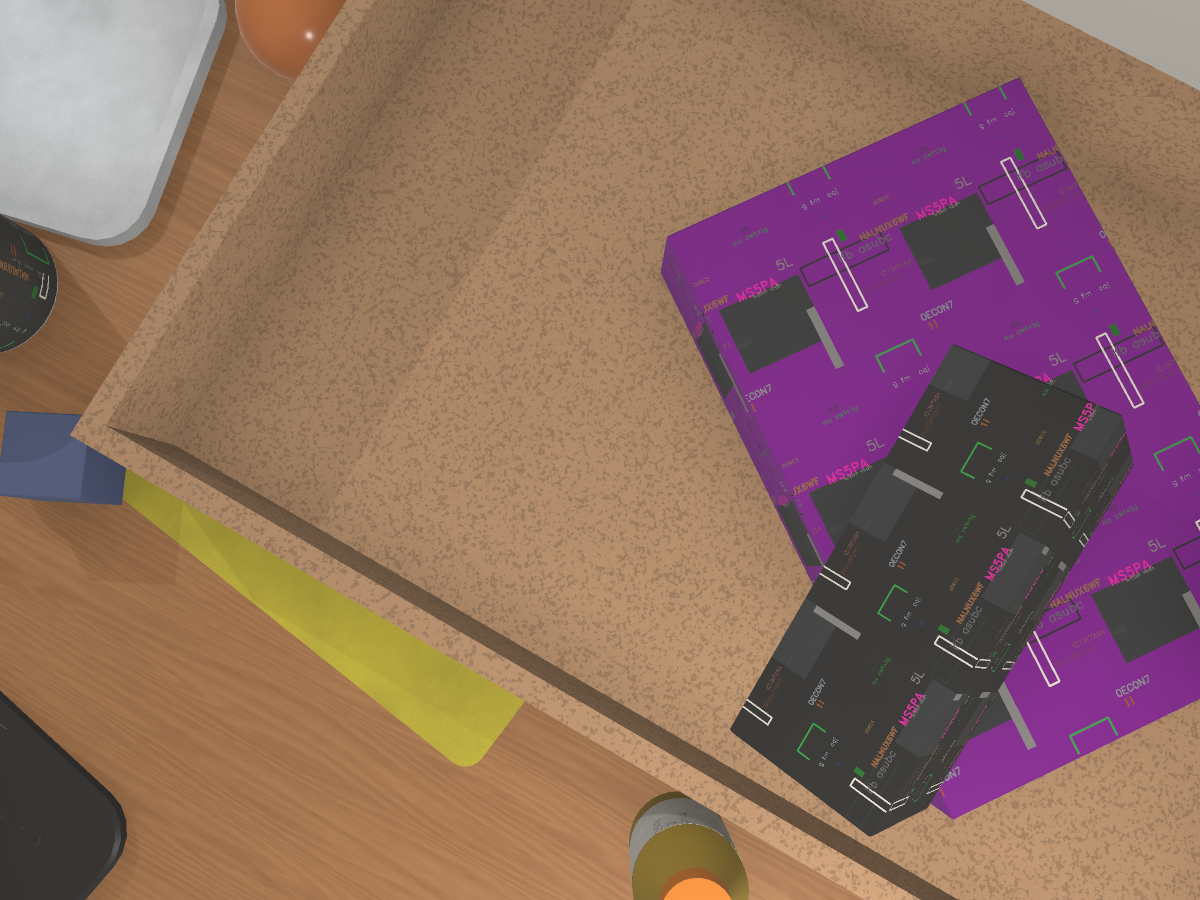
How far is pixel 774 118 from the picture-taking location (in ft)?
1.741

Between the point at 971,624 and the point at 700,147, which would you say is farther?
the point at 700,147

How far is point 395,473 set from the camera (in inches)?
20.01

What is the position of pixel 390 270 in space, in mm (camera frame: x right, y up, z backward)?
(-113, 97, -522)

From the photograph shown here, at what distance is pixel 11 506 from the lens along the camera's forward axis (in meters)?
0.511

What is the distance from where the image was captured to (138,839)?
19.28 inches

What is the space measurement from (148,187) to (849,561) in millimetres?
414

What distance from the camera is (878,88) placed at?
0.532m

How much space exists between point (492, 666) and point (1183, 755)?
352 millimetres

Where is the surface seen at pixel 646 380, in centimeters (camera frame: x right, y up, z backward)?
(2.5, 3.7, -51.3)

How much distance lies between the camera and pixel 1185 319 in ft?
1.690

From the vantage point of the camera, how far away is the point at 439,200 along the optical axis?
52.7cm

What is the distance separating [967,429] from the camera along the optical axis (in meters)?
0.365

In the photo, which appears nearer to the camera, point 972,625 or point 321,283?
point 972,625

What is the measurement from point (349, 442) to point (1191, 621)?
41.5 cm

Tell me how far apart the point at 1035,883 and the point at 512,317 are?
0.391m

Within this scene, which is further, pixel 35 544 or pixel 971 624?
pixel 35 544
